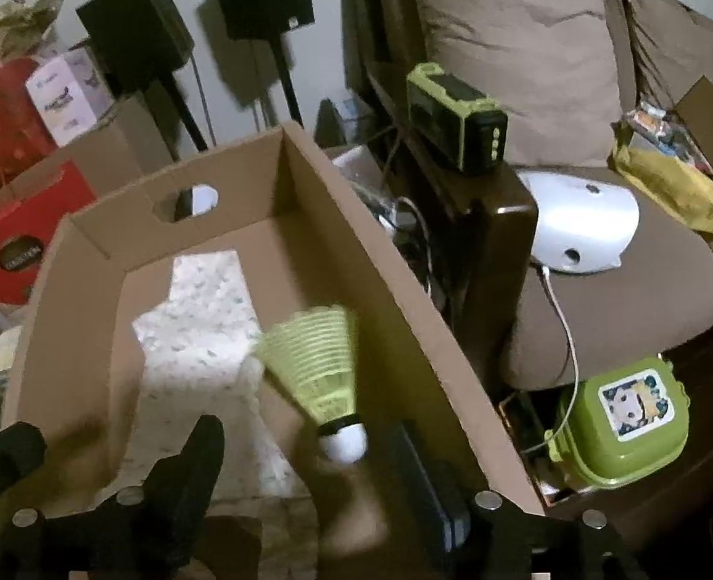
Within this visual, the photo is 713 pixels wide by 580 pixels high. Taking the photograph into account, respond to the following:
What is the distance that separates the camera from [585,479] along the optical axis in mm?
487

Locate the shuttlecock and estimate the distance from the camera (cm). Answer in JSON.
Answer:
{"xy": [322, 372], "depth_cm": 20.2}

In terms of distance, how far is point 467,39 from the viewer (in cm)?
58.7

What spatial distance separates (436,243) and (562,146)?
0.457 meters

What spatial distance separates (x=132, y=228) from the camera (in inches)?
12.11

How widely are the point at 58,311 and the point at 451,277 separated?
41.9cm

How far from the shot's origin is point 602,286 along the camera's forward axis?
0.492 meters

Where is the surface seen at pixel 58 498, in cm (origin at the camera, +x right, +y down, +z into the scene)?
(-16.9, 11.8, 14.3)

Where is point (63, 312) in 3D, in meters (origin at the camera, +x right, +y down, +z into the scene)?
(-0.217, 0.012, 0.222)

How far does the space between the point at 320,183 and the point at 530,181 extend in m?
0.387

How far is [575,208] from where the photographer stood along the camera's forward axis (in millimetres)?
462

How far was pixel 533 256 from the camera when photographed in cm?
49.8

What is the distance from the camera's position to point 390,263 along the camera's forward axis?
7.07 inches

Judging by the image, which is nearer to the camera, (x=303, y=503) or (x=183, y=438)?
(x=303, y=503)

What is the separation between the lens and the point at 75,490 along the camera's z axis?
160 millimetres

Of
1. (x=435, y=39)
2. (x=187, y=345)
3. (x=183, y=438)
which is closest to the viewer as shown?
(x=183, y=438)

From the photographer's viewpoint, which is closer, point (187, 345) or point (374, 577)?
point (374, 577)

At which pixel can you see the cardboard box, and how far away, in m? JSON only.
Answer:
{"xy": [72, 311], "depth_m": 0.235}

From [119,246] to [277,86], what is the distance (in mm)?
771
